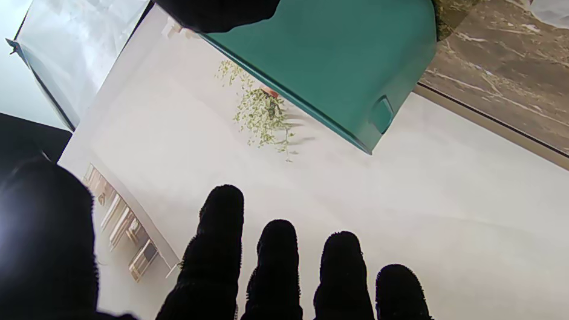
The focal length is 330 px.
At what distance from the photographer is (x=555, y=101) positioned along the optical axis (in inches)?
14.17

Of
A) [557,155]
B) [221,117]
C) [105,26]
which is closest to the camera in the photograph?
[557,155]

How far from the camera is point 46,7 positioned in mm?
2659

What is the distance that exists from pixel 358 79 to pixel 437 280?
16.14 inches

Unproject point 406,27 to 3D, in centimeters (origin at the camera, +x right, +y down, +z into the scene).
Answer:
(10.7, -11.8, 31.7)

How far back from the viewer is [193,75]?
37.86 inches

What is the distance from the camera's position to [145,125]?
102.7cm

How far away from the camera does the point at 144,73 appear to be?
3.610 ft

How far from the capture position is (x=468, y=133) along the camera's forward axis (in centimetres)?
59.9

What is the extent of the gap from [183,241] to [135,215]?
22.1 cm

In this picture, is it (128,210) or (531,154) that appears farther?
(128,210)

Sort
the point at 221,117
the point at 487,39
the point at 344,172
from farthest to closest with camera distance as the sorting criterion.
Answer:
the point at 221,117 → the point at 344,172 → the point at 487,39

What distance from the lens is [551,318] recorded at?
1.585ft

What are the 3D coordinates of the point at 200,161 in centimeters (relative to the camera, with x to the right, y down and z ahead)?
(-22.9, 0.5, 87.8)

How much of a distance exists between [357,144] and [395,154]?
30.7 cm

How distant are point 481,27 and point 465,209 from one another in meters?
0.342

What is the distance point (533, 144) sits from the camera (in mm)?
516

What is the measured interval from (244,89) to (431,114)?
17.01 inches

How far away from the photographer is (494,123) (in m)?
0.539

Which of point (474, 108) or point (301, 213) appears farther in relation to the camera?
point (301, 213)

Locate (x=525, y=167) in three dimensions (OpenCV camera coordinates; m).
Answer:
(0.369, 0.014, 0.548)

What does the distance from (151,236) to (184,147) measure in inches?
10.77

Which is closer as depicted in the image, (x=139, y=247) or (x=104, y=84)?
(x=139, y=247)
